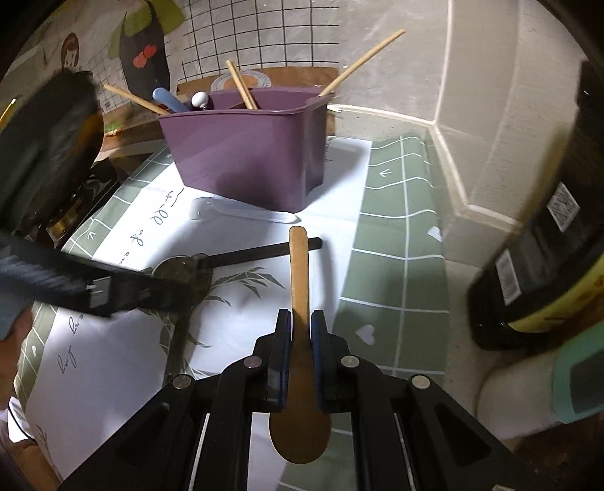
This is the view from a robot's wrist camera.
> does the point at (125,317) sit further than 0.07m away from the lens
yes
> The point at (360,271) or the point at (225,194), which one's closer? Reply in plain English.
The point at (360,271) is closer.
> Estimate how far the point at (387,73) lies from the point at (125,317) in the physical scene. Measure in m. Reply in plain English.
That's roughly 0.421m.
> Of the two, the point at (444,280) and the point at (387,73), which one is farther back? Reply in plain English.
Looks like the point at (387,73).
